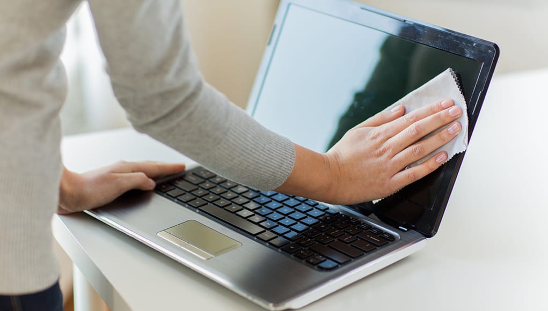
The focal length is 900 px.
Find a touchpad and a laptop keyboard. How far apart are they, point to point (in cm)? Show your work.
Touchpad: pixel (199, 239), depth ≈ 106.8 cm
Laptop keyboard: pixel (279, 219), depth ≈ 111.8 cm
Gap in the image plane ≈ 9.7 cm
Depth gap = 111.8 - 106.8 = 5.0 cm
Total distance = √(gap in the image plane² + depth gap²) = √(9.7² + 5.0²) = 10.9 cm
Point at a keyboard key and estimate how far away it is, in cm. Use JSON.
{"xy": [232, 219], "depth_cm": 112.3}
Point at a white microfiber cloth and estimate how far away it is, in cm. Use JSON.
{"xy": [436, 95], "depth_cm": 113.9}
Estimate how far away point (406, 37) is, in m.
1.195
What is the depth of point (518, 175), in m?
1.359
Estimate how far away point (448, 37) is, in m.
1.136
